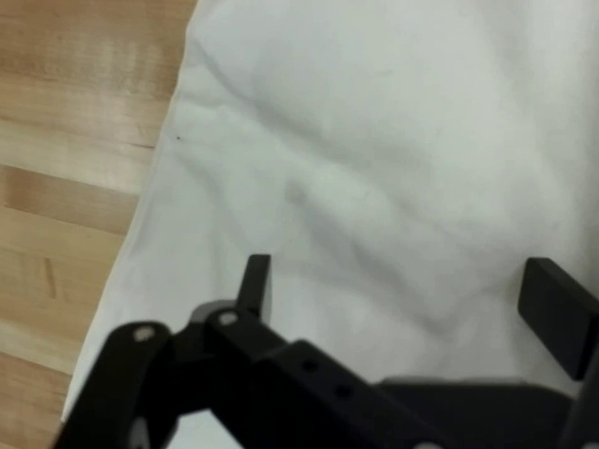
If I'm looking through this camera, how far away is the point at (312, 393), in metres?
About 0.081 m from the camera.
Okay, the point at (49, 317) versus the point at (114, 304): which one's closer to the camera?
It's the point at (114, 304).
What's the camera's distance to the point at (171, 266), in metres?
I'd say 0.228 m.
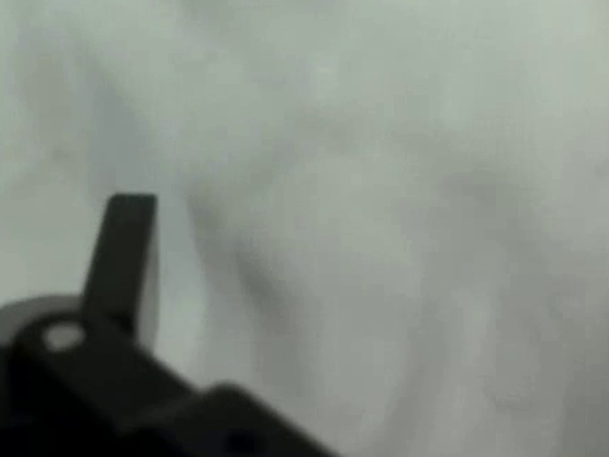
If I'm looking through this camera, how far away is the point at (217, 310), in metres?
About 0.213 m from the camera.
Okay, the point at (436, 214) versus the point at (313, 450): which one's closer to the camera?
It's the point at (313, 450).
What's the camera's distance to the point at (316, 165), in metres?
I'd say 0.198 m.
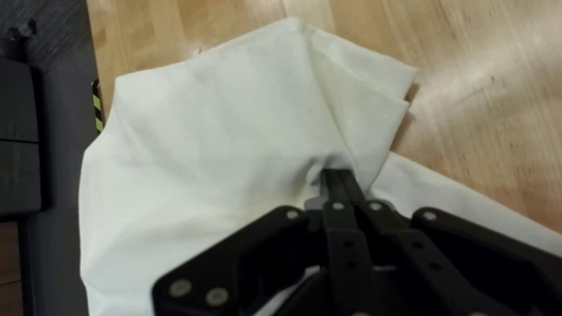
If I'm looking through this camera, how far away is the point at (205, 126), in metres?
About 0.196 m from the camera.
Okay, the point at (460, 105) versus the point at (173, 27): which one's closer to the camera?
It's the point at (460, 105).
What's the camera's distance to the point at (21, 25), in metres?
I'd say 2.090 m.
